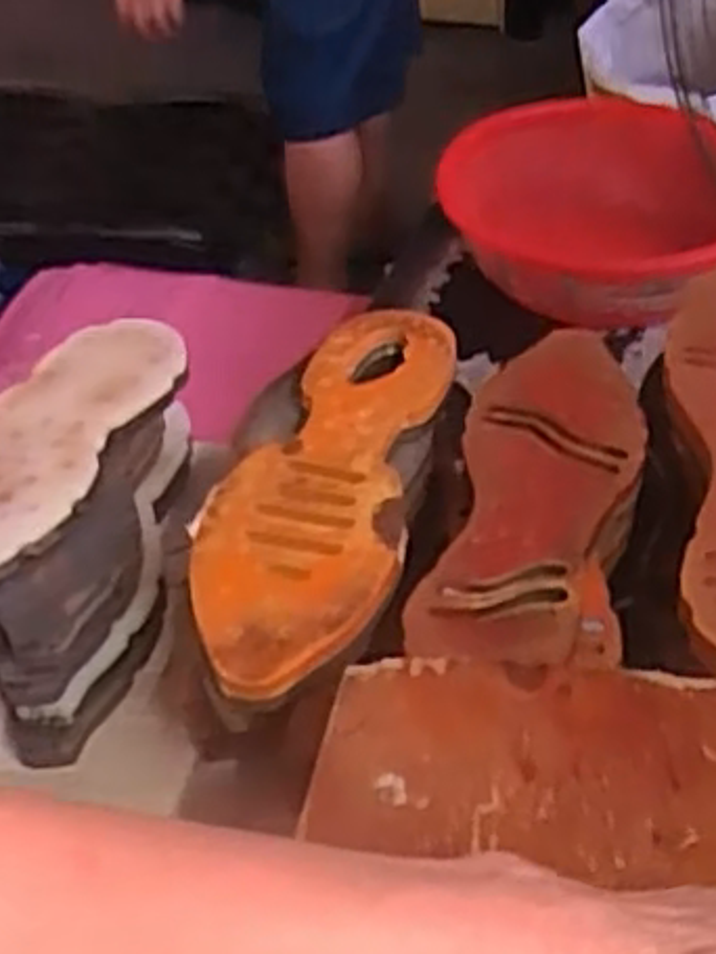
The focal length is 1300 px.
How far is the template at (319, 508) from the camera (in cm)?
68.5
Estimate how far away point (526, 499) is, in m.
0.67
